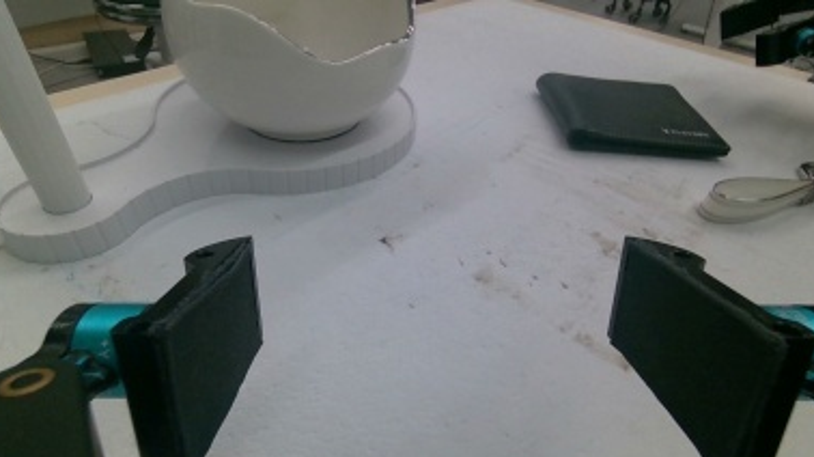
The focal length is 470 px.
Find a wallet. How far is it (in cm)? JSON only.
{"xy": [632, 115], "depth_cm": 33.7}
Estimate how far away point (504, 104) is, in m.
0.372
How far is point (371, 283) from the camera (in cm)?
21.2
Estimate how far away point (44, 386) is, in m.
0.061
